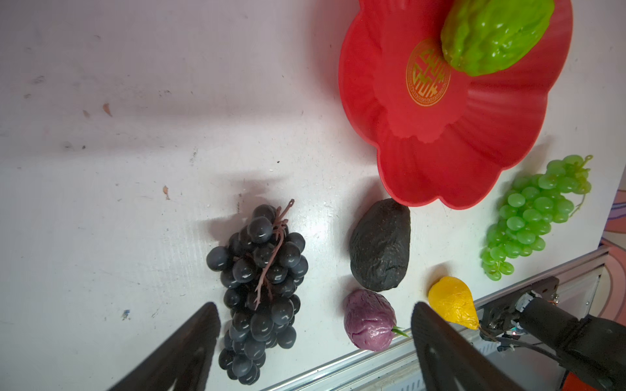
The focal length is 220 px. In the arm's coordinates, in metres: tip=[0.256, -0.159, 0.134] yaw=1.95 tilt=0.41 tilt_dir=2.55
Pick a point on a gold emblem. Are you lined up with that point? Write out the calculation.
Gold emblem: at (429, 72)
Spot straight below the gripper: (277, 239)
Error right in the image ~ 0.172 m
Error up in the image ~ 0.131 m
Image right, in the arm's axes = (cos(yaw), sin(yaw)) = (cos(1.95), sin(1.95)) = (-0.370, 0.929)
Image up, in the arm's axes = (-sin(yaw), cos(yaw)) = (-0.929, -0.370)
Move = error right * image right + error up * image up = 0.172 * (-0.370, 0.929) + 0.131 * (-0.929, -0.370) = (-0.185, 0.111) m
Target = tip + move = (0.256, -0.159) + (-0.185, 0.111) = (0.071, -0.048) m
Length of the move = sqrt((-0.185)**2 + 0.111**2) = 0.216 m
Lined up (within 0.02 m)? 0.216 >= 0.02, so no
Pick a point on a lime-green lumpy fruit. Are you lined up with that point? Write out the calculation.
Lime-green lumpy fruit: at (492, 30)
Spot straight below the gripper: (277, 239)
Error right in the image ~ 0.179 m
Error up in the image ~ 0.148 m
Image right, in the arm's axes = (cos(yaw), sin(yaw)) = (cos(1.95), sin(1.95)) = (-0.370, 0.929)
Image up, in the arm's axes = (-sin(yaw), cos(yaw)) = (-0.929, -0.370)
Move = error right * image right + error up * image up = 0.179 * (-0.370, 0.929) + 0.148 * (-0.929, -0.370) = (-0.204, 0.112) m
Target = tip + move = (0.256, -0.159) + (-0.204, 0.112) = (0.052, -0.047) m
Length of the move = sqrt((-0.204)**2 + 0.112**2) = 0.233 m
Lined up (within 0.02 m)? 0.233 >= 0.02, so no
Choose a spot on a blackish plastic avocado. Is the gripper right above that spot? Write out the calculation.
Blackish plastic avocado: at (381, 235)
Spot straight below the gripper: (277, 239)
Error right in the image ~ 0.100 m
Error up in the image ~ -0.015 m
Image right, in the arm's axes = (cos(yaw), sin(yaw)) = (cos(1.95), sin(1.95)) = (-0.370, 0.929)
Image up, in the arm's axes = (-sin(yaw), cos(yaw)) = (-0.929, -0.370)
Move = error right * image right + error up * image up = 0.100 * (-0.370, 0.929) + (-0.015) * (-0.929, -0.370) = (-0.023, 0.098) m
Target = tip + move = (0.256, -0.159) + (-0.023, 0.098) = (0.233, -0.061) m
Length of the move = sqrt((-0.023)**2 + 0.098**2) = 0.101 m
Lined up (within 0.02 m)? 0.101 >= 0.02, so no
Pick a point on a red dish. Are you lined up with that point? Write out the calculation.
Red dish: at (451, 128)
Spot straight below the gripper: (277, 239)
Error right in the image ~ 0.213 m
Error up in the image ~ 0.079 m
Image right, in the arm's axes = (cos(yaw), sin(yaw)) = (cos(1.95), sin(1.95)) = (-0.370, 0.929)
Image up, in the arm's axes = (-sin(yaw), cos(yaw)) = (-0.929, -0.370)
Move = error right * image right + error up * image up = 0.213 * (-0.370, 0.929) + 0.079 * (-0.929, -0.370) = (-0.152, 0.169) m
Target = tip + move = (0.256, -0.159) + (-0.152, 0.169) = (0.104, 0.010) m
Length of the move = sqrt((-0.152)**2 + 0.169**2) = 0.227 m
Lined up (within 0.02 m)? 0.227 >= 0.02, so no
